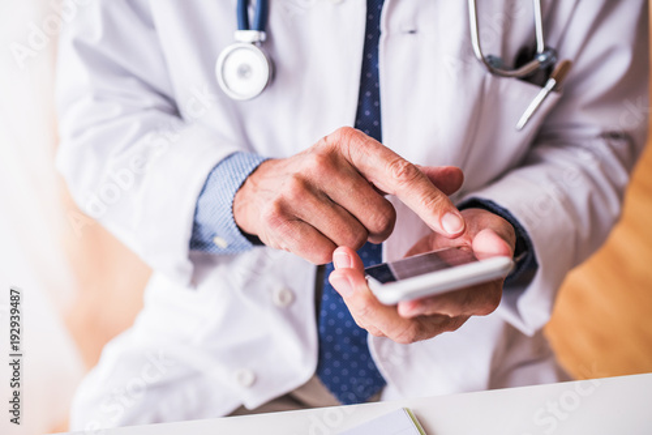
What's the length of the vector from the shirt cuff at <222, 207> to the white smartphone at <433, 274>?
A. 13.7 cm
B. 23.9 cm
C. 7.9 cm
-> B
What's the length of the vector from the stethoscope chest piece at <244, 69> to the spot at pixel <134, 136>?
A. 13.8 cm
B. 3.2 cm
C. 1.6 cm
D. 6.7 cm
-> A
What's the length of the vector from the spot at pixel <172, 161> to the spot at pixel <183, 137>?
A. 4.9 cm
B. 2.4 cm
-> B
